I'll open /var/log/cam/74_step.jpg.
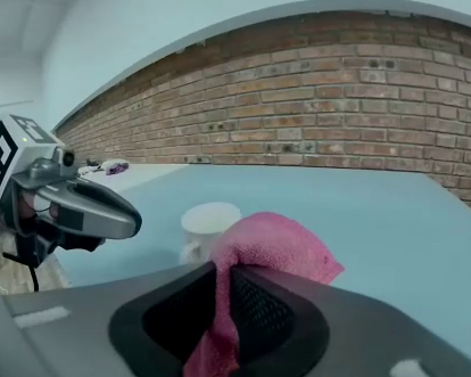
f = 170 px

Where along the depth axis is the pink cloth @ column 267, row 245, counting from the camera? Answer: Roughly 0.102 m.
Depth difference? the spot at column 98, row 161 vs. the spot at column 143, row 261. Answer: Roughly 1.322 m.
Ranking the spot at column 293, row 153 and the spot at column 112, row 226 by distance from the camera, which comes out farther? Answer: The spot at column 293, row 153.
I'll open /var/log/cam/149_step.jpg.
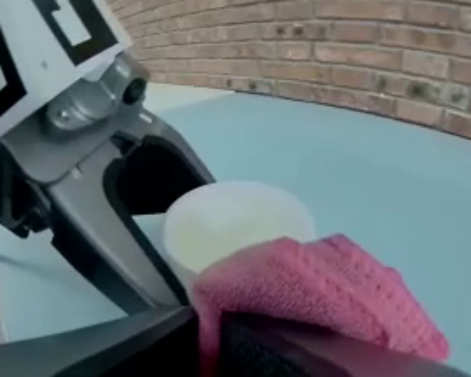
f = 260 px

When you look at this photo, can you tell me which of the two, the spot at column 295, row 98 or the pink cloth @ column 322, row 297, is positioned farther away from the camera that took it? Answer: The spot at column 295, row 98.
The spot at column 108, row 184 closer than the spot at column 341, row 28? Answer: Yes.
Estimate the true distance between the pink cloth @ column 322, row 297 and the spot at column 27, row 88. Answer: Roughly 0.130 m.
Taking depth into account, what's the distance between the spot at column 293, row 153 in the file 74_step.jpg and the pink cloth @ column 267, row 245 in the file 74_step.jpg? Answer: Roughly 0.721 m.
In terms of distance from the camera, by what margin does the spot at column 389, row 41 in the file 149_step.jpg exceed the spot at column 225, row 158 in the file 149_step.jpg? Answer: Roughly 0.101 m.
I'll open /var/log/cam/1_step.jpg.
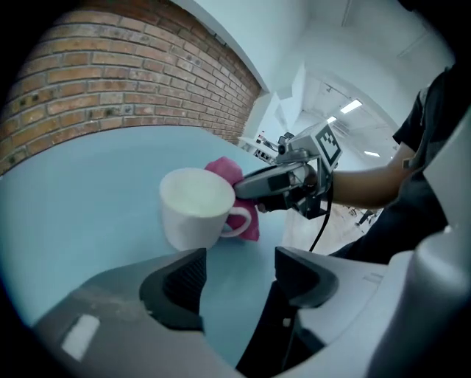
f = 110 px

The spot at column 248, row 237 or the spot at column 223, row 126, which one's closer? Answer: The spot at column 248, row 237.
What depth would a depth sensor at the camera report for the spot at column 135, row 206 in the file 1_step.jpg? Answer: Roughly 0.160 m.
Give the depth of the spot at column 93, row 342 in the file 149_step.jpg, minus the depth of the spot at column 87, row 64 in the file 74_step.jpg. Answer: -0.934 m.
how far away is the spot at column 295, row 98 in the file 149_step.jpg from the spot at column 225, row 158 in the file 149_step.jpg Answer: Roughly 0.449 m.
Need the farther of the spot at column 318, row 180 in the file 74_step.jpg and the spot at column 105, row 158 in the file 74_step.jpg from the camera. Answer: The spot at column 105, row 158 in the file 74_step.jpg.
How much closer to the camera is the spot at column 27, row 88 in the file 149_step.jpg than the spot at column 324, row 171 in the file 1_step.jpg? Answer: 0.065 m.
